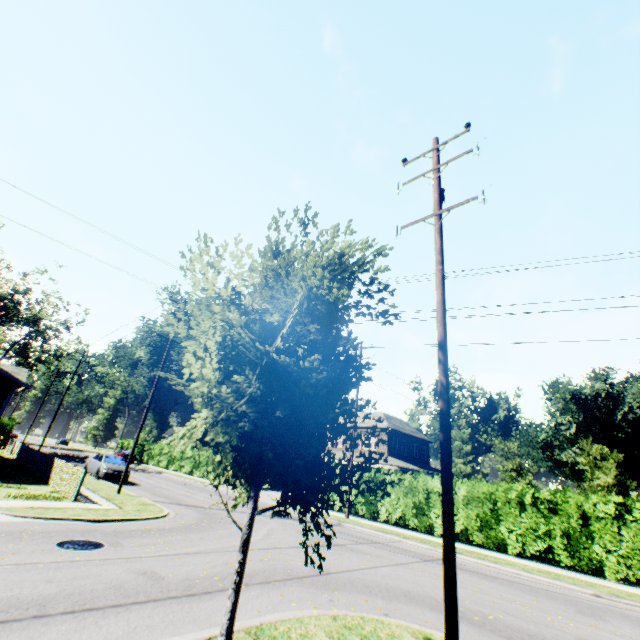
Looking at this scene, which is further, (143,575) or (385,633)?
(143,575)

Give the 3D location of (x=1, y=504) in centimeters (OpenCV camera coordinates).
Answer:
(-1121, 649, 1126)

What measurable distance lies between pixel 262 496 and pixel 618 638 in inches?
900

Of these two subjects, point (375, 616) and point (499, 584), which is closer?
point (375, 616)

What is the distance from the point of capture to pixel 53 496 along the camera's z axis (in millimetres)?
13773

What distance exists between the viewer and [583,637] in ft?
23.7

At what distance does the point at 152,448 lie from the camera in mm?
46750

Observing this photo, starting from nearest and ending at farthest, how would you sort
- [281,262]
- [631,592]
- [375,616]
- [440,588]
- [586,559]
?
[281,262]
[375,616]
[440,588]
[631,592]
[586,559]

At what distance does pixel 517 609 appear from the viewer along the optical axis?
840 centimetres

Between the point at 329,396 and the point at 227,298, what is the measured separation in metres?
2.28

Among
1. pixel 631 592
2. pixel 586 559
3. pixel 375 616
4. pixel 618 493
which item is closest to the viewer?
pixel 375 616

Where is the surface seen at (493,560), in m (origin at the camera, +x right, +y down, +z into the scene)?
(7.42, 10.29, 13.69)

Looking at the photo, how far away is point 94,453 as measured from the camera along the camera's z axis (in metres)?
55.1

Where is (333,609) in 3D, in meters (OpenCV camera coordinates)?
(0.28, 5.92, 6.55)

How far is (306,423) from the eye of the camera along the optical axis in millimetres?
5000

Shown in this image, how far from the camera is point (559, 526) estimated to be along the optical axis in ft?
48.5

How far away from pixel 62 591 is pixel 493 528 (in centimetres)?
1955

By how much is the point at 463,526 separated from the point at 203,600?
15.4 meters

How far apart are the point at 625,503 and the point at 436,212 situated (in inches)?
604

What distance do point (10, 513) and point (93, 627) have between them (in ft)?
28.0

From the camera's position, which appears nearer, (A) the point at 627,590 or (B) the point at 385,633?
(B) the point at 385,633

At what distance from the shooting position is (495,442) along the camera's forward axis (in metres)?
78.1

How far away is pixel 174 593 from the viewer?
21.4 ft
